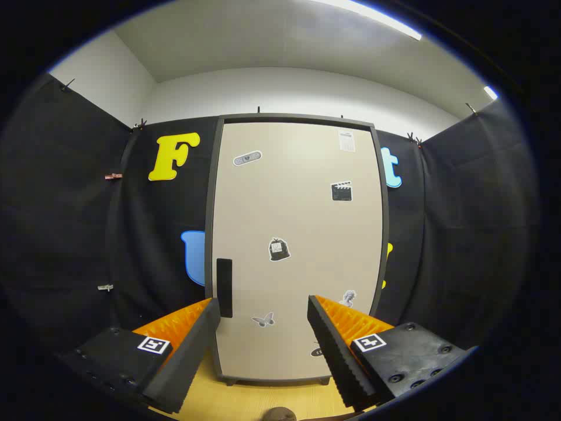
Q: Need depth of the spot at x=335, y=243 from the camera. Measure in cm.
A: 35.9 cm
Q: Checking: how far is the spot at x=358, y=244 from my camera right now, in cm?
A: 35.9 cm
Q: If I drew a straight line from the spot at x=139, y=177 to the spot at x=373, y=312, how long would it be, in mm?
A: 1146 mm
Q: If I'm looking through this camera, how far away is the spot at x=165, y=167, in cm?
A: 81.4 cm
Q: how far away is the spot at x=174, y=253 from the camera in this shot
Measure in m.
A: 0.762 m
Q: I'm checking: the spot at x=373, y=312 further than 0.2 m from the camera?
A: yes
